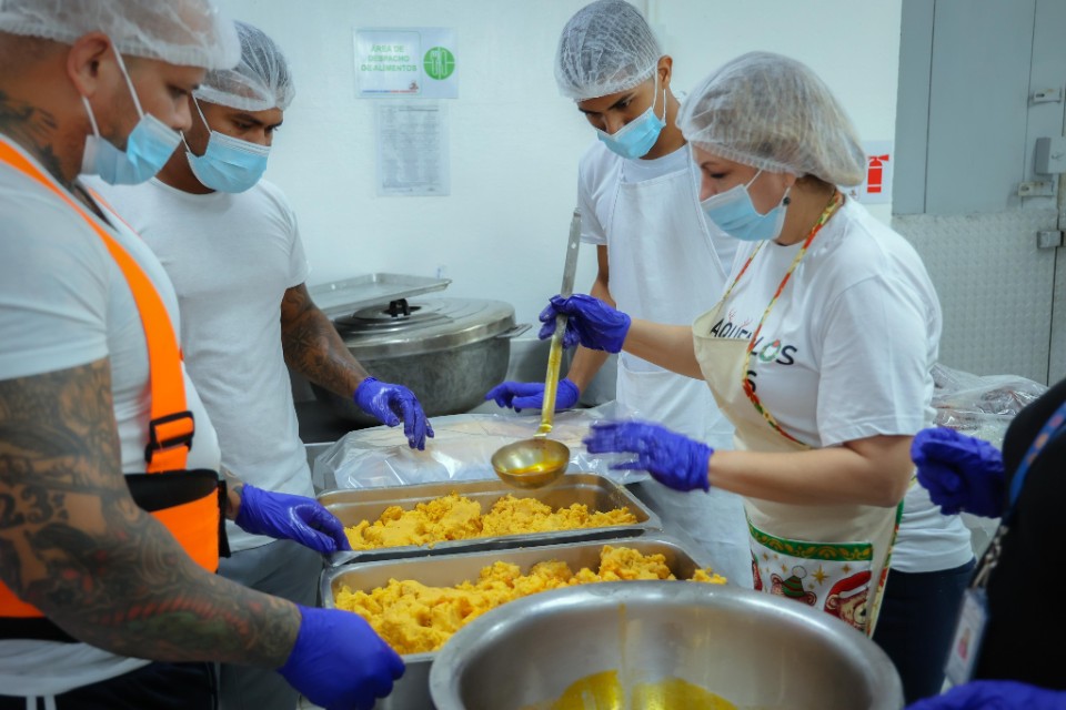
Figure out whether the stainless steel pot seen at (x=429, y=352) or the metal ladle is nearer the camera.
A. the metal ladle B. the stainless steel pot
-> A
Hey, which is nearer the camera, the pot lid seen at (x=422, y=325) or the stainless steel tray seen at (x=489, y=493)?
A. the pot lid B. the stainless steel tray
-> B
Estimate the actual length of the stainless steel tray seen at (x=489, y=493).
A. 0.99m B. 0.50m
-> B
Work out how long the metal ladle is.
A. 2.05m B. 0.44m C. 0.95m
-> B
